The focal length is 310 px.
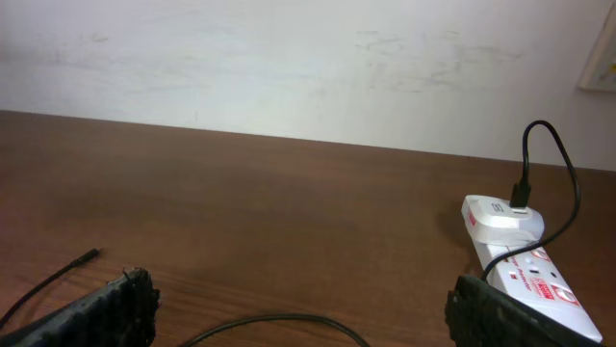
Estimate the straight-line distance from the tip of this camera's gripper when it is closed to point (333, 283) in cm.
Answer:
23.9

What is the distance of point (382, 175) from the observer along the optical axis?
0.521 m

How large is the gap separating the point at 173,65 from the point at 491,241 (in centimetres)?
61.7

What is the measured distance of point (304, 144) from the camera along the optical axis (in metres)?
0.626

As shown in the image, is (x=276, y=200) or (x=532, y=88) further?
(x=532, y=88)

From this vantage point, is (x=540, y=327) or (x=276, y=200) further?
(x=276, y=200)

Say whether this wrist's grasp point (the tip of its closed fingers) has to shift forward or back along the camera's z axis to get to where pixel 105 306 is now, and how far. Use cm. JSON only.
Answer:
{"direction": "back", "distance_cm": 2.2}

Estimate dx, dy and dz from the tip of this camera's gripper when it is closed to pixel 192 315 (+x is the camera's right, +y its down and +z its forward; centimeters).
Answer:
(-10.2, 9.4, 18.6)

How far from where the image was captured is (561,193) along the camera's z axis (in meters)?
0.487

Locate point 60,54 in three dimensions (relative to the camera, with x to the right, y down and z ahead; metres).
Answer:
(-0.518, -0.249, 0.653)

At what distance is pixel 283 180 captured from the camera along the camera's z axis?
0.498 meters

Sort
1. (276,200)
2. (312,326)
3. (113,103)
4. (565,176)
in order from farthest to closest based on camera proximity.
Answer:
(113,103)
(565,176)
(276,200)
(312,326)

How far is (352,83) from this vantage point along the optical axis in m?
0.574

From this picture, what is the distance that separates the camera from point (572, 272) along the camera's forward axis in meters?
0.339

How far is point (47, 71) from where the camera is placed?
67.7 centimetres

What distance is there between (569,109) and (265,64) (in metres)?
0.536

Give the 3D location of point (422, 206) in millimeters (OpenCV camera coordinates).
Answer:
(167, 49, 446)

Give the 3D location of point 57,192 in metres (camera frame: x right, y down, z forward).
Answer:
(-0.361, 0.029, 0.450)

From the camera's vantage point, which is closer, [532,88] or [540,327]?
[540,327]

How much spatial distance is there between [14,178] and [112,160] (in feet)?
0.433

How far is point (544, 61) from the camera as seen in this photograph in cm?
49.9

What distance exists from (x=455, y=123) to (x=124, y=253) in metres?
0.560

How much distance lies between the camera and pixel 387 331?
0.273 m

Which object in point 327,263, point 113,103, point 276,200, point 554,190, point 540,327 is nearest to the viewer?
point 540,327

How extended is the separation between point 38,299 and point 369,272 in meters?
0.321

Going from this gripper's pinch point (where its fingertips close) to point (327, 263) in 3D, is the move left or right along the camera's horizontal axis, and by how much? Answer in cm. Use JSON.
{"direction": "right", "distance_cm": 2.5}

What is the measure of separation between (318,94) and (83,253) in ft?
1.443
